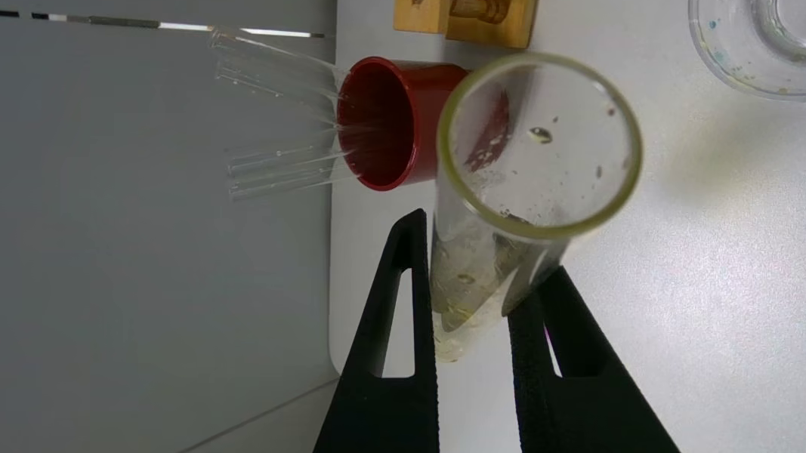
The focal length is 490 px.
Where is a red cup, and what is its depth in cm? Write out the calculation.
Location: (372, 136)
Opposite edges: (370, 188), (409, 62)
Apparent size = √((409 − 370)² + (188 − 62)²) = 132 px
Actual size ≈ 8.3 cm
Depth = focal length × actual size / apparent size = 490 × 8.3 / 132 = 30.8 cm
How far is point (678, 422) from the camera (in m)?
0.30
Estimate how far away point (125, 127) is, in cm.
37.5
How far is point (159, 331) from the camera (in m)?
0.45
